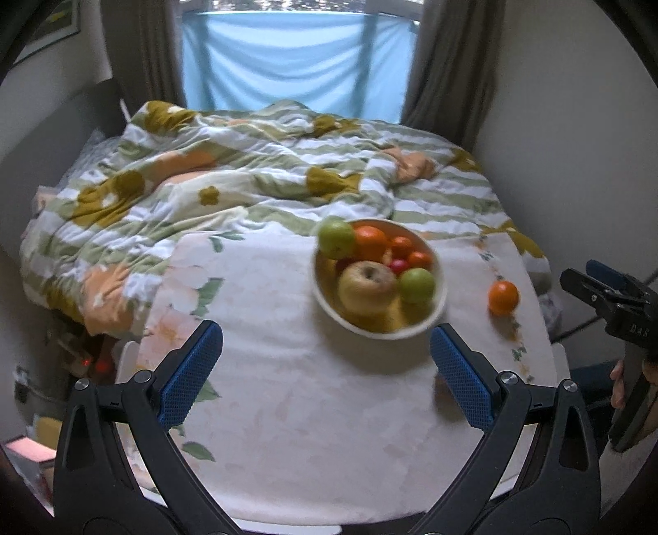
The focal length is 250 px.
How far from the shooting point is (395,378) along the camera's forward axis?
0.921ft

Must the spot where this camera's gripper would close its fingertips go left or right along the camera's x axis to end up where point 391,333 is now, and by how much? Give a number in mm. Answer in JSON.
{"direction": "right", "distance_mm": 80}

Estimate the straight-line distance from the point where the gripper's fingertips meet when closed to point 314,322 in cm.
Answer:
20.1

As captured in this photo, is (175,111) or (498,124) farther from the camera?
(498,124)

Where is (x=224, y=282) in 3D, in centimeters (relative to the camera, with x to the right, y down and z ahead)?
(-15.0, 4.4, 34.6)

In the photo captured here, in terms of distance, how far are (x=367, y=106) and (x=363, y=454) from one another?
158.8cm

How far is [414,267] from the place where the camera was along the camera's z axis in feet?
1.164

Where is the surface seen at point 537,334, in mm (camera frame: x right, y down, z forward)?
(367, 144, 315)

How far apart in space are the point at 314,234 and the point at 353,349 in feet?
1.194

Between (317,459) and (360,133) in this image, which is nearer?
(317,459)

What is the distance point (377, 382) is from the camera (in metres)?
0.277

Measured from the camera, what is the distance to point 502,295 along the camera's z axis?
32.2 cm

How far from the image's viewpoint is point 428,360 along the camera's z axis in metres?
0.297

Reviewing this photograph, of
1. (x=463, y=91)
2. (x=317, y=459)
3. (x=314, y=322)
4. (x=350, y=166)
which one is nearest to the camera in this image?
(x=317, y=459)

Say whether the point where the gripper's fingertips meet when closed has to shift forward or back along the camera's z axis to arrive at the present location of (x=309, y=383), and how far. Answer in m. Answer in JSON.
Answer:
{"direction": "forward", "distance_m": 0.141}

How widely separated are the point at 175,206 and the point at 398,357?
0.698 metres

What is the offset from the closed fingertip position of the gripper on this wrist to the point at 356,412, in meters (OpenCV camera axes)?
(0.034, 0.152, 0.122)

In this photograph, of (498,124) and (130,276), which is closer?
(130,276)

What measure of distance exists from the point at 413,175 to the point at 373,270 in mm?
687

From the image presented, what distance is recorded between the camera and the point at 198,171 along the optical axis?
0.751m

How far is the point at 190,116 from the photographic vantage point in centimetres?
78.6

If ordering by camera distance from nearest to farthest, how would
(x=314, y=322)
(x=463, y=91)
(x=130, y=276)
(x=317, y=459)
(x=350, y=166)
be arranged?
(x=317, y=459) < (x=314, y=322) < (x=130, y=276) < (x=350, y=166) < (x=463, y=91)

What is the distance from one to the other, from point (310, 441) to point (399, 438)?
103 mm

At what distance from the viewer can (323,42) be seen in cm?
102.7

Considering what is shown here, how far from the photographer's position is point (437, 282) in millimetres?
350

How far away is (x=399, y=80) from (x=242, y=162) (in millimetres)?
1073

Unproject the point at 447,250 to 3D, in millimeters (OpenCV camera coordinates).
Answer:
(220, -5, 434)
